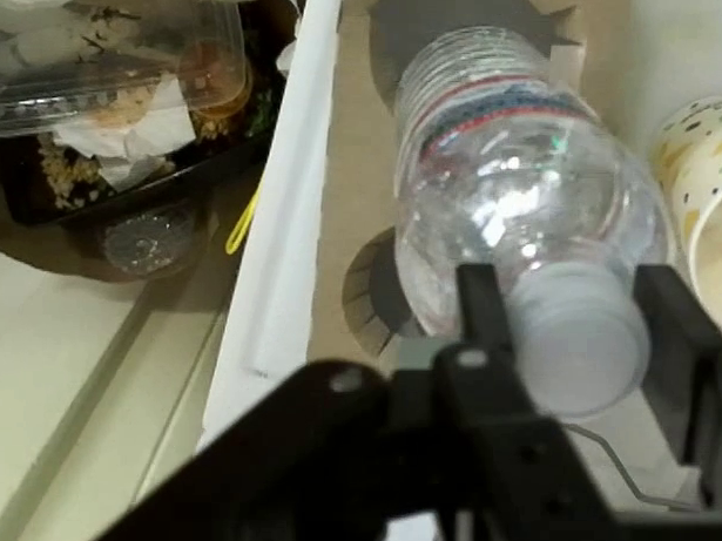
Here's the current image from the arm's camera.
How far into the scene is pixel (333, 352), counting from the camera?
39.9 cm.

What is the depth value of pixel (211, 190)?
66.8 cm.

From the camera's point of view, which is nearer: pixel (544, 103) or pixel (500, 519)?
Pixel (500, 519).

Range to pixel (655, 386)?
15.2 cm.

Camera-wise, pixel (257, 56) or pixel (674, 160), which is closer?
Pixel (674, 160).

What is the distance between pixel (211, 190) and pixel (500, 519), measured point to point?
60.1 cm.

